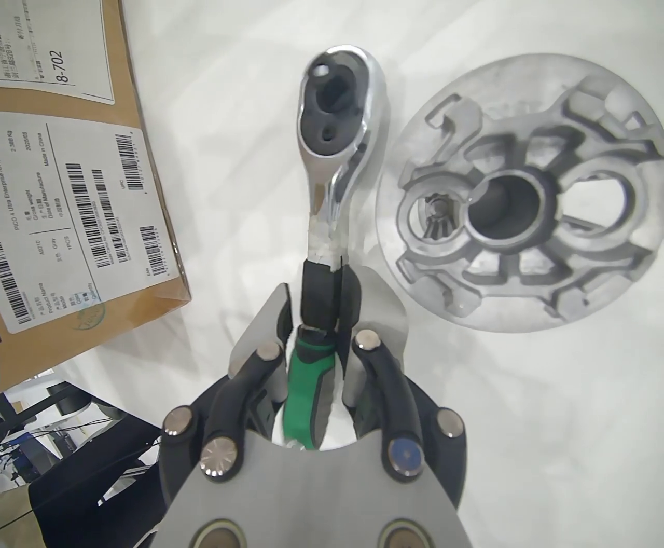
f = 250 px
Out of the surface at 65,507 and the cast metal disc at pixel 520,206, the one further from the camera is the surface at 65,507.
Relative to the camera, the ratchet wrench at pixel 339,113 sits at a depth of 85 millimetres.
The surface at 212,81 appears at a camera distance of 127 millimetres.
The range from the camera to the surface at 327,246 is 106 millimetres.
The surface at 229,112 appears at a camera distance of 129 millimetres.
